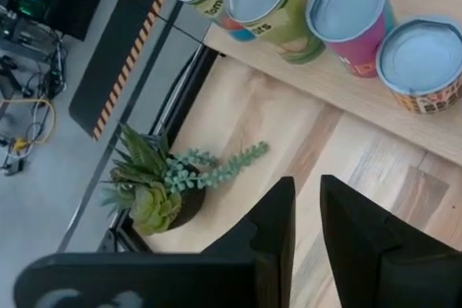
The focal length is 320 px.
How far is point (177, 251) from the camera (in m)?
0.455
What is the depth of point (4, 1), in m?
2.108
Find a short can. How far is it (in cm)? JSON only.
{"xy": [424, 49], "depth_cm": 24.2}
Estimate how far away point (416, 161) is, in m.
0.320
